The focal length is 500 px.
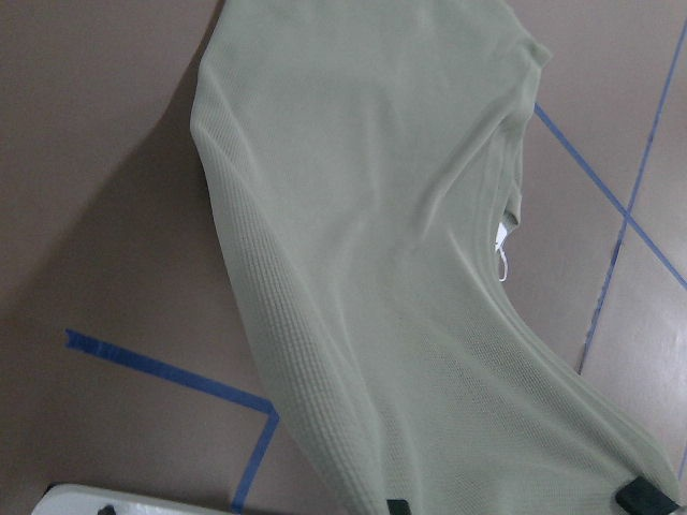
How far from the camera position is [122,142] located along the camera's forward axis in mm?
312

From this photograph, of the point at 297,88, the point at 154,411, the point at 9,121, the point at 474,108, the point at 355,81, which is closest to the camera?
the point at 9,121

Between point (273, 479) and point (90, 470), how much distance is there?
13.2 centimetres

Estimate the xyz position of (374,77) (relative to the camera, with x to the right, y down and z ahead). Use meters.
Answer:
(0.025, -0.151, 0.412)

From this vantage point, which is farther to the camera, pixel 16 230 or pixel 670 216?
pixel 670 216

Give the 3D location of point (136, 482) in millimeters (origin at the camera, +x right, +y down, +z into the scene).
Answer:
(-136, 145, 326)

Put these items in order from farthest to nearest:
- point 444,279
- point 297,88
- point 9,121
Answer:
point 444,279
point 297,88
point 9,121

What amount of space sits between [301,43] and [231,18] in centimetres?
5.5

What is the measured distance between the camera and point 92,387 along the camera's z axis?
0.31 m

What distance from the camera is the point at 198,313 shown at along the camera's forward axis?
34.3 cm

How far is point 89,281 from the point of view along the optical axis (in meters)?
0.30

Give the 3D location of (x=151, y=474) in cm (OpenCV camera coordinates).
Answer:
(-12.8, 14.3, 33.2)

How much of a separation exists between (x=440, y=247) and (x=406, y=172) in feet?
0.24

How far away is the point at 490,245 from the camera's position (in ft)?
1.59

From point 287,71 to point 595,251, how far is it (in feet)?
1.55

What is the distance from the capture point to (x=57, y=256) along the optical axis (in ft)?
0.96

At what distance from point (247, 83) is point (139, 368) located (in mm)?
208

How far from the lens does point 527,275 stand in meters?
0.56

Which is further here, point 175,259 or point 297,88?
point 297,88

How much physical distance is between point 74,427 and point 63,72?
21.3cm

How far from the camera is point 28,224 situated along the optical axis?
0.28 m

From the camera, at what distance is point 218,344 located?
1.160ft
